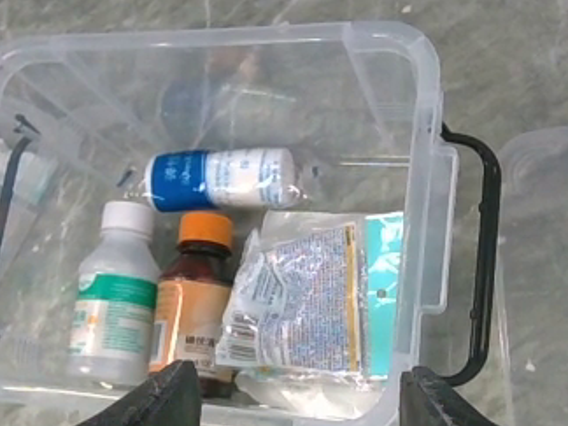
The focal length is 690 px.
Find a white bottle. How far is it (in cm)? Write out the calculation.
Location: (114, 302)
Edges: (78, 287), (156, 298)
Size in the image = √((156 − 78)² + (298 − 287)²) = 79 px
True size ≈ 4.2 cm
Distance = focal length × true size / size in the image = 690 × 4.2 / 79 = 36.7 cm
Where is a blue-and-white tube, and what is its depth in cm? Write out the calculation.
Location: (218, 176)
Edges: (144, 181), (297, 177)
Size in the image = √((297 − 144)² + (181 − 177)²) = 153 px
True size ≈ 8.7 cm
Distance = focal length × true size / size in the image = 690 × 8.7 / 153 = 39.2 cm
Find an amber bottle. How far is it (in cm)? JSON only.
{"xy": [197, 295], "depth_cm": 35.3}
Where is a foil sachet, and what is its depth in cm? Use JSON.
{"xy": [298, 300], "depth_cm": 33.5}
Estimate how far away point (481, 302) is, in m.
0.290
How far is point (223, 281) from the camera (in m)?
0.364
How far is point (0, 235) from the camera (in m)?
0.344
